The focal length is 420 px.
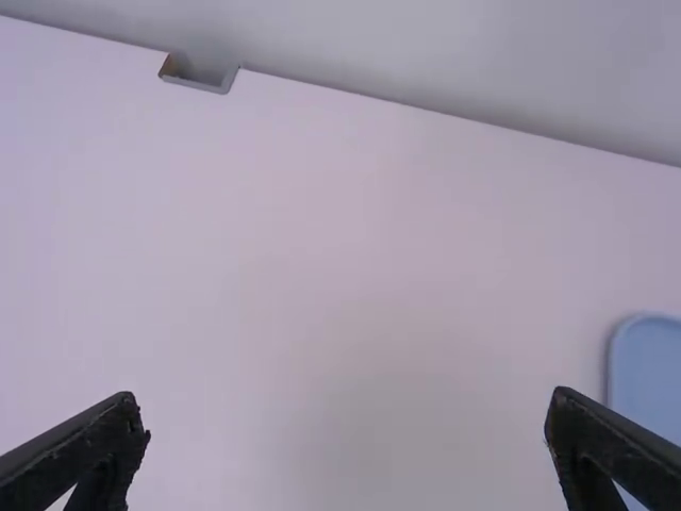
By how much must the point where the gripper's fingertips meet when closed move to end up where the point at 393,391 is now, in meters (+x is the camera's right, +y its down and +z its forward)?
(0.033, 0.050, 0.176)

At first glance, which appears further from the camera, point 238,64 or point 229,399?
point 238,64

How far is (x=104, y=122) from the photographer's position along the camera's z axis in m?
0.34

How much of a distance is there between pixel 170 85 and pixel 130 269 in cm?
16.7

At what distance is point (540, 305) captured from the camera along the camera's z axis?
29.6 cm

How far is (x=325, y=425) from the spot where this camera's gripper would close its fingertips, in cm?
18.2

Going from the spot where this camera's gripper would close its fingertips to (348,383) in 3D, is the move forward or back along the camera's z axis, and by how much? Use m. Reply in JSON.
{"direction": "forward", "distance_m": 0.177}

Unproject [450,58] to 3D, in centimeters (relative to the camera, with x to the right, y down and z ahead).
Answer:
(8.6, -16.1, 32.9)

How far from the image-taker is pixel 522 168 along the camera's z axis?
1.105ft

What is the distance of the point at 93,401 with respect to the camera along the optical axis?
0.26 m

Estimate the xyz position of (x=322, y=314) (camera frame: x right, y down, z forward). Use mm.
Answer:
(-13, 37, 288)

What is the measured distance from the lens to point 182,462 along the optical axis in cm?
25.2

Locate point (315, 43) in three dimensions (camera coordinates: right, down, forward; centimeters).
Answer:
(-2.2, -18.2, 34.8)

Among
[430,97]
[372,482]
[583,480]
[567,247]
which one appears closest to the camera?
[583,480]

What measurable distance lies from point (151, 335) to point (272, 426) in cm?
10.1

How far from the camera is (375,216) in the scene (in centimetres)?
31.6

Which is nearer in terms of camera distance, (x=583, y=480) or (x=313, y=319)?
(x=583, y=480)

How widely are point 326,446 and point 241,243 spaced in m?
0.15

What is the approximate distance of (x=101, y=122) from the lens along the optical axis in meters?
0.34

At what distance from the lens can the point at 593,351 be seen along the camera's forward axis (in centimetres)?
28.5

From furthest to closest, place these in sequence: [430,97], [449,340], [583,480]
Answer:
1. [430,97]
2. [449,340]
3. [583,480]

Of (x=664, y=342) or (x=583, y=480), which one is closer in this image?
(x=583, y=480)

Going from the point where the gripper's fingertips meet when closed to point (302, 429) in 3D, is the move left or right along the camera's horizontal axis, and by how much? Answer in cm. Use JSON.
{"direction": "left", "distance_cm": 2.5}

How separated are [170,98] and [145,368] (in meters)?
0.22

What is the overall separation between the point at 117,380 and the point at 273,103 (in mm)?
242

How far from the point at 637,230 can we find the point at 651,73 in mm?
114

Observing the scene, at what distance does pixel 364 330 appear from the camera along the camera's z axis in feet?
0.94
